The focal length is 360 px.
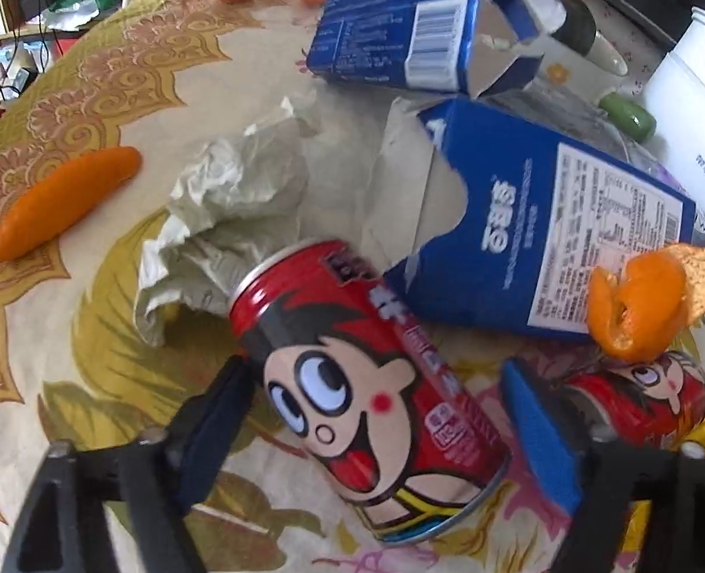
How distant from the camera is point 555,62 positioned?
178 millimetres

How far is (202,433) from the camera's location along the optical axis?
0.250ft

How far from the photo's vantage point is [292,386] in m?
0.09

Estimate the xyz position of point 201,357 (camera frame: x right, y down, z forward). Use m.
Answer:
(-0.056, 0.027, 0.124)

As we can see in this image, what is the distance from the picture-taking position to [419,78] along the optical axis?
133 mm

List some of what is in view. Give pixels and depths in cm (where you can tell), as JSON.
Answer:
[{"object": "carrot", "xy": [59, 203]}, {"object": "red cartoon can", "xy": [369, 384], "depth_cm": 8.3}]

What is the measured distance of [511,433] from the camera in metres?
0.13

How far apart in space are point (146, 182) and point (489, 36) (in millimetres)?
168

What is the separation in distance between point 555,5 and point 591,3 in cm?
29.3

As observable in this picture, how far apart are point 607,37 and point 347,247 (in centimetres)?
44.4

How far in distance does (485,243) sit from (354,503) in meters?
0.10

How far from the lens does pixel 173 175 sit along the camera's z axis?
0.510ft

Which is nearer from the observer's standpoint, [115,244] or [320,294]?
[320,294]

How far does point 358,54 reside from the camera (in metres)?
0.16

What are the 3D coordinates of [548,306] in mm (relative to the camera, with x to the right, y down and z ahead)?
(79, 9, 130)

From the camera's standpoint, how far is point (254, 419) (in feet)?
0.39

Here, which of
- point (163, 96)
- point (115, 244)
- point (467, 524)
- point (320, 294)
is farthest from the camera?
point (163, 96)

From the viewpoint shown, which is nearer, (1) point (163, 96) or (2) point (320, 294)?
(2) point (320, 294)
